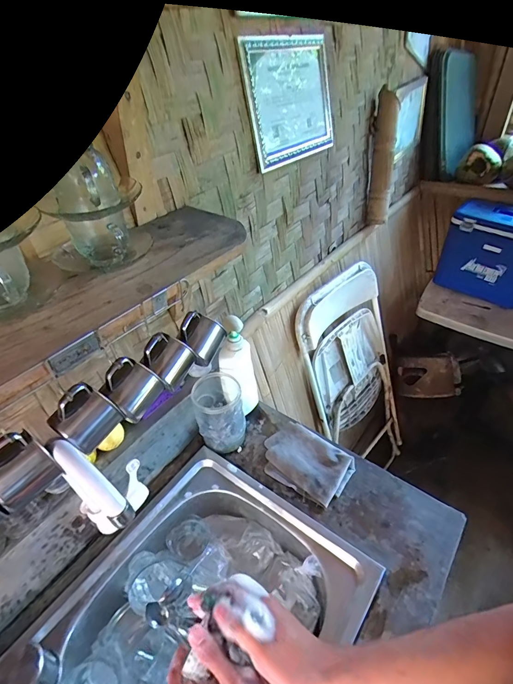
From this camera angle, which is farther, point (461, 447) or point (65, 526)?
point (461, 447)

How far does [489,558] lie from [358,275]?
3.858ft

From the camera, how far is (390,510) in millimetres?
661

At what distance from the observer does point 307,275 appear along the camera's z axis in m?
1.14

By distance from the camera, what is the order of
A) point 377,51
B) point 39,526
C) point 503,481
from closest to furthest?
point 39,526
point 377,51
point 503,481

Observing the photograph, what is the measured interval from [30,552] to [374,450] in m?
1.47

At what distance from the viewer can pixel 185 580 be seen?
2.056 feet

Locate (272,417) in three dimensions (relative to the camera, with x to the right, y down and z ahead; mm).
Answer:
(37, 176, 838)

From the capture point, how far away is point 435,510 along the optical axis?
0.65m

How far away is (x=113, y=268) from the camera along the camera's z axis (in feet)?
1.73

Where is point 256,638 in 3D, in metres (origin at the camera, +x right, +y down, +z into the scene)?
(0.000, 0.294, 0.358)

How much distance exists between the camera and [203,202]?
0.75 meters

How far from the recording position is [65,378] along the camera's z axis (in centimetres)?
62.3

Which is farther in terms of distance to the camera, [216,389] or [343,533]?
[216,389]

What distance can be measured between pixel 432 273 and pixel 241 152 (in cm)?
146.1

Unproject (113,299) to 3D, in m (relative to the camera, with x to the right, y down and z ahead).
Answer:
(-0.182, -0.054, 0.460)

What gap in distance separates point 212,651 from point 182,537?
14.72 inches

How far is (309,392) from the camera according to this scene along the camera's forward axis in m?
1.22

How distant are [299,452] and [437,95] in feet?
4.63

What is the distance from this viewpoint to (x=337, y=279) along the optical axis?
1.23 meters

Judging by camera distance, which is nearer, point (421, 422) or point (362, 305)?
point (362, 305)

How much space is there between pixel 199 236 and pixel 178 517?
523 mm

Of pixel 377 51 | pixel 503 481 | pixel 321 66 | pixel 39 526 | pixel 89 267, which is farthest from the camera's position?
pixel 503 481
